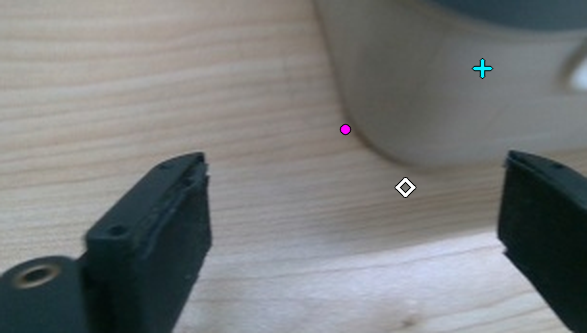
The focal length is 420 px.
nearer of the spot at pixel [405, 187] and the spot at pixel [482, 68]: The spot at pixel [482, 68]
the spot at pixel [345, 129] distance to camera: 17 centimeters
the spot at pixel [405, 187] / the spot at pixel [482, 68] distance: 6 centimeters
